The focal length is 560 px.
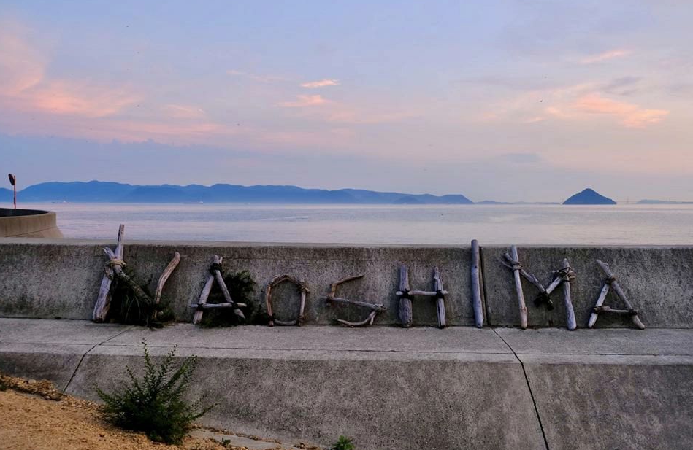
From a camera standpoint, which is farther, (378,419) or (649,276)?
(649,276)

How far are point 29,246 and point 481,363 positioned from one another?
278 inches

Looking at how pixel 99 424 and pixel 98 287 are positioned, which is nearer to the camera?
pixel 99 424

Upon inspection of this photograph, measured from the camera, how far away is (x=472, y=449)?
5.77 m

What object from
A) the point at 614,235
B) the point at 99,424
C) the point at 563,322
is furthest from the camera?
the point at 614,235

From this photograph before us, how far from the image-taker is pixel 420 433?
5856 mm

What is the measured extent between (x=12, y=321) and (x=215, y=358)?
3.64 metres

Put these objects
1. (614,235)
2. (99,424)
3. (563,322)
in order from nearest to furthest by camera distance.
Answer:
(99,424) < (563,322) < (614,235)

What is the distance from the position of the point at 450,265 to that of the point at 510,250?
3.12 ft

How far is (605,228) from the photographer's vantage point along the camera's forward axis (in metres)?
73.1

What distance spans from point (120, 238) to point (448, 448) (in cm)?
582

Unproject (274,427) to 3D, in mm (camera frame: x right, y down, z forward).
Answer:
(-767, 2177, 5984)

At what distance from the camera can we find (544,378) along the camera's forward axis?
249 inches

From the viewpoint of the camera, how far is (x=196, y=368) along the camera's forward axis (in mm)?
6502

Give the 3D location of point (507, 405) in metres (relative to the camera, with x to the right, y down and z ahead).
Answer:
(1.76, 1.96, 6.08)

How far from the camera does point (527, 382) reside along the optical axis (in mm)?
6270

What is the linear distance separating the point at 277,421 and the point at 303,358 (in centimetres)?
80

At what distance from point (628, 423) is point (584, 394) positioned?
50 cm

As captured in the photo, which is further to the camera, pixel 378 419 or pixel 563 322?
pixel 563 322

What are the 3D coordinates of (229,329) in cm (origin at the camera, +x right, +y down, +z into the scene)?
(-165, 148, 790)

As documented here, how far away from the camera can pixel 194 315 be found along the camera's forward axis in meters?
8.17

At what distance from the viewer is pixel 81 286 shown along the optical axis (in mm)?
8506

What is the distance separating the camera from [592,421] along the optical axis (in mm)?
6010
